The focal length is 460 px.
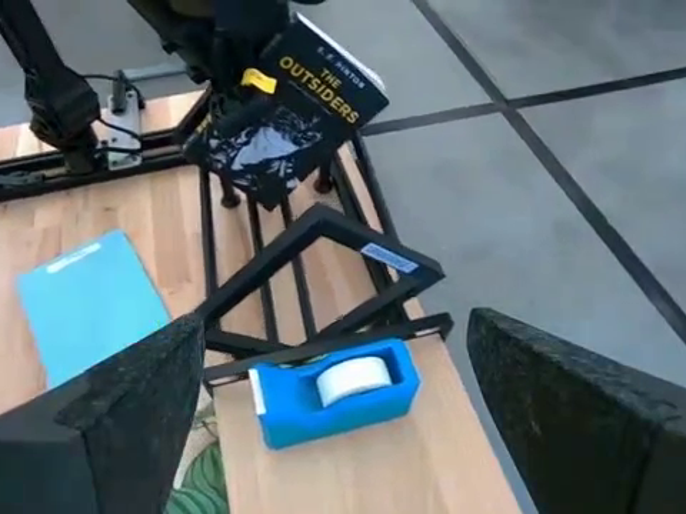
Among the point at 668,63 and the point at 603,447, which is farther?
the point at 668,63

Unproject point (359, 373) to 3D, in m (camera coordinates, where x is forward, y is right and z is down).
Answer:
(0.336, 0.011, 0.084)

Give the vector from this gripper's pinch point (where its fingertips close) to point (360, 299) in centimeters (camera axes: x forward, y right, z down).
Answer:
(48.0, 2.2, 3.5)

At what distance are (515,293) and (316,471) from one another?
1.39m

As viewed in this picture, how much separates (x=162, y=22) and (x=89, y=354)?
38.3 cm

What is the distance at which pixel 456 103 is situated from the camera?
7.106 ft

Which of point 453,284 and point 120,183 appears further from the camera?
point 453,284

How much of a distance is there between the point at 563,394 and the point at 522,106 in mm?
2336

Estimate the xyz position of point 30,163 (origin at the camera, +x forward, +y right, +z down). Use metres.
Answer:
(0.685, -0.497, -0.149)

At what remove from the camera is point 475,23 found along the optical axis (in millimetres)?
2571

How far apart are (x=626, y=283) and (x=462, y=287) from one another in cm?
54.3

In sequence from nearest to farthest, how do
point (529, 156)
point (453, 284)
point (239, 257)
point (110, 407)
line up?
point (110, 407) < point (239, 257) < point (453, 284) < point (529, 156)

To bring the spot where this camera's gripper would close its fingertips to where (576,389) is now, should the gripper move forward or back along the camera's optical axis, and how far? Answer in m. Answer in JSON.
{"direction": "back", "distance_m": 0.035}

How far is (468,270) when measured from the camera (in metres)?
1.64

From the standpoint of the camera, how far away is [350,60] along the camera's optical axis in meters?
0.48

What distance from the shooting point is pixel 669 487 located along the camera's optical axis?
60 millimetres

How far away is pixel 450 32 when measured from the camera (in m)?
2.51

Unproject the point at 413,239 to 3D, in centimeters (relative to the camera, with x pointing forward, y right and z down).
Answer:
(170.6, 25.0, -6.5)

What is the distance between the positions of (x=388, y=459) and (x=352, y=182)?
1.411 feet

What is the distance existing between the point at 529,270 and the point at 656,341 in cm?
41.1

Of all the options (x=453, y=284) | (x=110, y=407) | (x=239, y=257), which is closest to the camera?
(x=110, y=407)

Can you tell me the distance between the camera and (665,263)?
1.68 metres

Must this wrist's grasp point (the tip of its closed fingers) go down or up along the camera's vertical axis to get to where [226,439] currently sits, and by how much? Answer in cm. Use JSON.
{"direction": "down", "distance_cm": 12.1}

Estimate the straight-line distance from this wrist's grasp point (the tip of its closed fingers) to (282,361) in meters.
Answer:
0.27

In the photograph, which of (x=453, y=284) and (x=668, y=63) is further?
(x=668, y=63)

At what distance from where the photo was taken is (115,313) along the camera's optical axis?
560 mm

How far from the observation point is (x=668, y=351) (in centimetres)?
148.9
